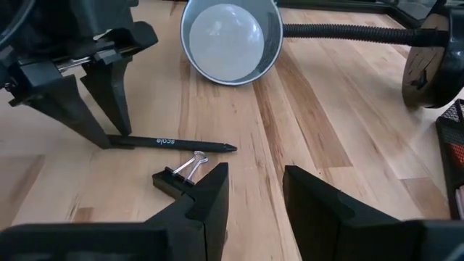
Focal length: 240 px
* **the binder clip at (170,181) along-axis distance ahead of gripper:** 8.2 centimeters.
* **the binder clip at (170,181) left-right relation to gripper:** Left.
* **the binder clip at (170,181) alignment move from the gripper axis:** 6.9 centimeters left, then 5.9 centimeters down.
